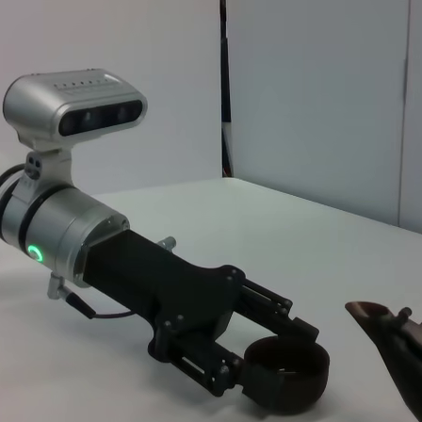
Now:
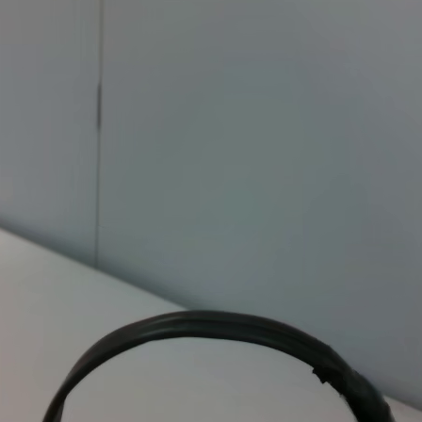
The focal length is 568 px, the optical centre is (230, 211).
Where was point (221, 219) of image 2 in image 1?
out of view
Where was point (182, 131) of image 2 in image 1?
out of view
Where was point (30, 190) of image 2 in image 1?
[328, 163]
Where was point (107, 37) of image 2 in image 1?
[417, 10]
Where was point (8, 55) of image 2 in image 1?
[311, 44]
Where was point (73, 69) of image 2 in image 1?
[378, 46]
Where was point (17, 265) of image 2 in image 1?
[327, 225]
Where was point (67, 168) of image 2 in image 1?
[367, 139]
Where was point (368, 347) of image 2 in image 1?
out of view
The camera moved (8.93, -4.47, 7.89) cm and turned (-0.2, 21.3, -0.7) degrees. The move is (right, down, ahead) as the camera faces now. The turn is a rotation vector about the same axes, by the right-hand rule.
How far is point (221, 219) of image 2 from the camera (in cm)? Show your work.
In image 1: out of view, so can't triangulate
Depth by eye ≈ 53.5 cm
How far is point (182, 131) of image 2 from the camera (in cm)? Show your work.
In image 1: out of view, so can't triangulate
Depth by eye ≈ 54.8 cm
